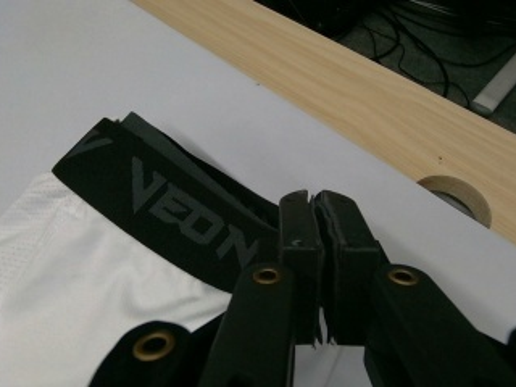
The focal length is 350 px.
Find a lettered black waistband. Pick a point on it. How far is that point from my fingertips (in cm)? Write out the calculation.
Where the fingertips would meet: at (306, 213), depth ≈ 11.2 cm
Lettered black waistband: at (178, 205), depth ≈ 15.6 cm
Forward = object depth - fingertip depth = 15.6 - 11.2 = 4.4 cm
Right of the fingertips ≈ -5.3 cm
Down from the fingertips ≈ -0.1 cm
Total distance = √(forward² + right² + down²) = √(4.4² + (-5.3)² + (-0.1)²) = 6.9 cm
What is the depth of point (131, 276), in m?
0.170
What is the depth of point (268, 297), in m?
0.066
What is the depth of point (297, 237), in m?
0.082
